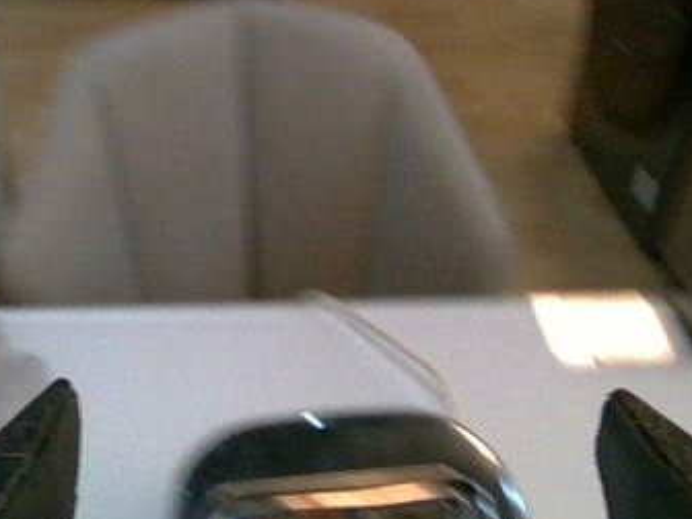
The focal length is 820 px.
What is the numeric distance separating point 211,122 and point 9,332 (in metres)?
0.29

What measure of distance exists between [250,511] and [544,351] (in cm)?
40.0

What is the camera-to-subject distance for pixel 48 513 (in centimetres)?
8.5

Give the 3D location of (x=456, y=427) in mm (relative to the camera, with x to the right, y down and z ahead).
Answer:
(50, 78, 392)

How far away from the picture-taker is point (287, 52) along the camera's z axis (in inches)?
32.16

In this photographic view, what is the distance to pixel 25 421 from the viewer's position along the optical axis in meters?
0.09

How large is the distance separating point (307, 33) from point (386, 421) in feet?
1.72

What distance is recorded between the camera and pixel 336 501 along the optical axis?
1.168 ft

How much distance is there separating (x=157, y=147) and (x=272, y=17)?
0.17 metres

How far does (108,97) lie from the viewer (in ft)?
2.54

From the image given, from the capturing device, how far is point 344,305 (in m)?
0.72

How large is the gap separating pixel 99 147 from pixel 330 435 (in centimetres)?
49.6

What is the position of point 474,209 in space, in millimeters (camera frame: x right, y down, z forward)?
(121, -49, 796)

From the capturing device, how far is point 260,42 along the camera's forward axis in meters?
0.82

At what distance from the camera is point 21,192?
76.1 centimetres

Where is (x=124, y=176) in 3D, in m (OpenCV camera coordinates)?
(-0.222, -0.084, 0.803)

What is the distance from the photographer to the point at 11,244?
2.425 ft

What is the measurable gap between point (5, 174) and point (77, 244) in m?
0.11
